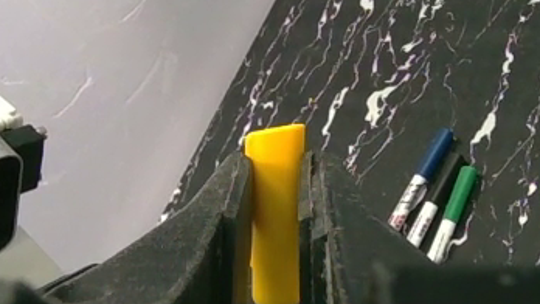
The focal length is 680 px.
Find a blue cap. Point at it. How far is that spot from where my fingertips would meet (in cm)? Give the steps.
Where the fingertips would meet: pixel (278, 167), depth ~ 14.9 cm
Blue cap: pixel (439, 145), depth ~ 51.5 cm
Ahead = object depth - fingertip depth = 51.5 - 14.9 = 36.6 cm
Right of the fingertips ~ 10.3 cm
Down from the fingertips ~ 2.6 cm
Straight-line distance = sqrt(ahead**2 + right**2 + down**2) = sqrt(36.6**2 + 10.3**2 + 2.6**2) = 38.1 cm
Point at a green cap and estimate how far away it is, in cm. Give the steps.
Position in the image: (467, 176)
Edges: (450, 219), (471, 167)
Apparent size = sqrt((471 - 450)**2 + (219 - 167)**2) = 56 px
Actual size ~ 4.0 cm
Distance = focal length * actual size / apparent size = 680 * 4.0 / 56 = 48.6 cm
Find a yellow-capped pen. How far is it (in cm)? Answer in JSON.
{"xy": [272, 145], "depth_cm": 14.2}
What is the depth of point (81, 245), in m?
0.75
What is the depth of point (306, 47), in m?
0.73
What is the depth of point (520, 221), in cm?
44.3
